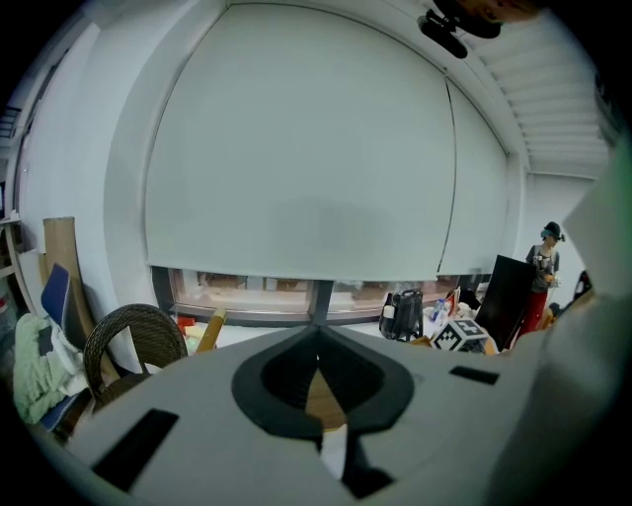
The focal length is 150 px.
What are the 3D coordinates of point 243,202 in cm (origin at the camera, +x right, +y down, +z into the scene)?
(-29.0, -20.4, 54.7)

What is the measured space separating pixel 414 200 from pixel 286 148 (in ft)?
2.309

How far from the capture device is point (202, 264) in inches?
22.20

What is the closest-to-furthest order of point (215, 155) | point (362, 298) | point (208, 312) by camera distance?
point (215, 155), point (208, 312), point (362, 298)

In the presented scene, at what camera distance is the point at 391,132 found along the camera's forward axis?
0.599m

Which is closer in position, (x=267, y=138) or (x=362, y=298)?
(x=267, y=138)

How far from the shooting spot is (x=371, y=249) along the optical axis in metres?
0.725

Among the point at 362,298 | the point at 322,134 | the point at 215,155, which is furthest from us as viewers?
the point at 362,298

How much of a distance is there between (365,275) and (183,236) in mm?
885

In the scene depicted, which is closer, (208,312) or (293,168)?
(293,168)

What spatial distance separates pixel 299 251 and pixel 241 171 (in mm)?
411

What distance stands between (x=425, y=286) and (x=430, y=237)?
2.715ft

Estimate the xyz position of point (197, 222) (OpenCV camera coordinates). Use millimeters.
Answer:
(-495, -126, 521)

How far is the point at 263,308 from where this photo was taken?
0.911 meters

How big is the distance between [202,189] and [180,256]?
31.3 cm

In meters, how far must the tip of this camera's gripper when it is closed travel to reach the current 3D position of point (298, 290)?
0.941

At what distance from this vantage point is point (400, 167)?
2.147ft

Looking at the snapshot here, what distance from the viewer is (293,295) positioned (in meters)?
1.020

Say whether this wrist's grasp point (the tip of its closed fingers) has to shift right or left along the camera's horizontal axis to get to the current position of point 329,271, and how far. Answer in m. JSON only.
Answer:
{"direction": "right", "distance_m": 0.056}

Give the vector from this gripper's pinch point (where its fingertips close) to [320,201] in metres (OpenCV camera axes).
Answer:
(0.012, -0.274, 0.503)

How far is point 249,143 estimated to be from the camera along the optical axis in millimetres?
493

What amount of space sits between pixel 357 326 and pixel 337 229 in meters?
0.690

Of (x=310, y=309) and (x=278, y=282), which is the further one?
(x=278, y=282)

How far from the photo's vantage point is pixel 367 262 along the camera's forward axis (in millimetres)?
737

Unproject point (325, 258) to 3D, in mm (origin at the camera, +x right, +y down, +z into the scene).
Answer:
(44, 25, 680)

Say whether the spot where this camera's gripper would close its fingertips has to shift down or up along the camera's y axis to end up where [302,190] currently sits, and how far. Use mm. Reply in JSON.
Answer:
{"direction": "up", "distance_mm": 313}

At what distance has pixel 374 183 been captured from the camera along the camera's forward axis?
646 mm
